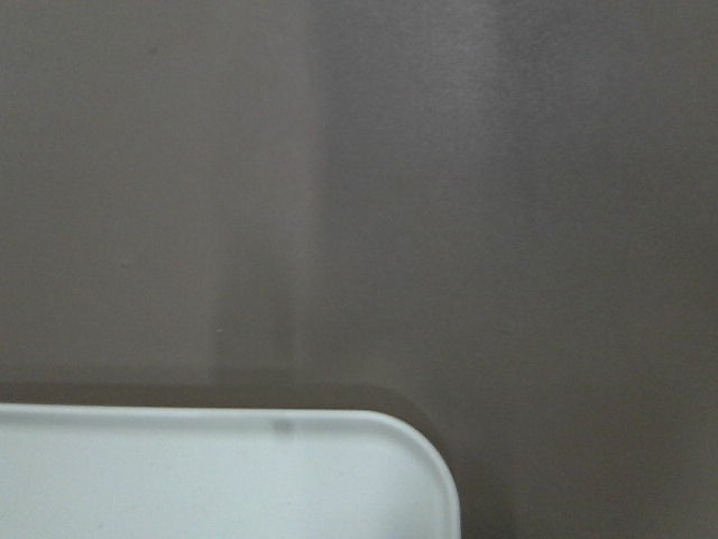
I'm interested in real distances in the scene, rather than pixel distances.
How far from the spot at column 610, row 98 is the spot at column 331, row 354?
About 145 millimetres.

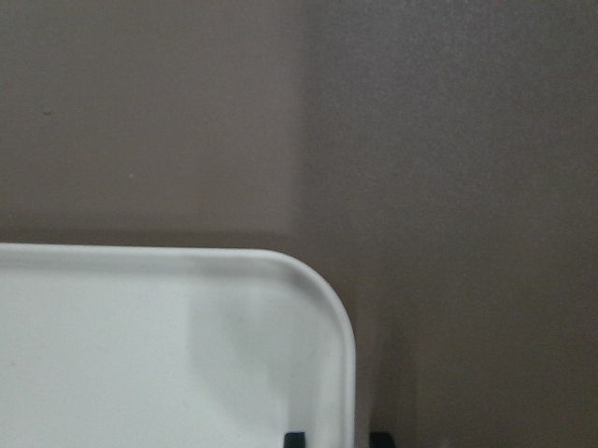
How far from the spot at column 152, row 250 is the spot at column 443, row 144?
About 115 millimetres.

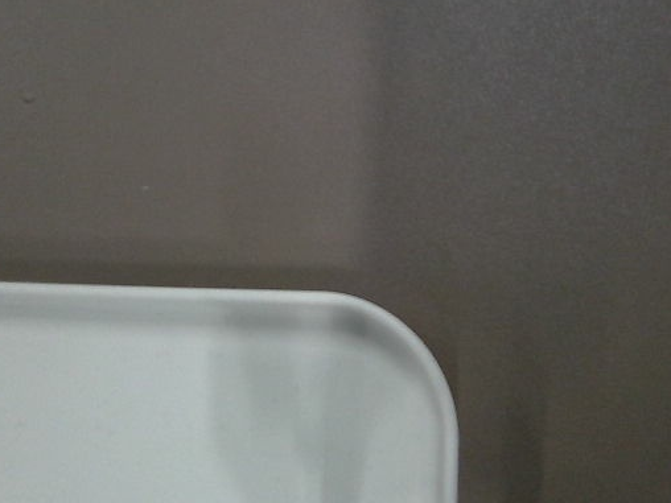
How far from the spot at column 418, row 190 is the spot at column 176, row 440?
About 98 millimetres.

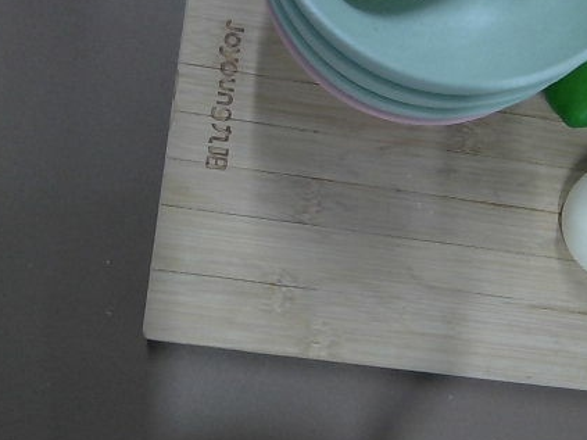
How far from the spot at column 346, row 18 is the spot at column 286, row 310?
About 139 millimetres.

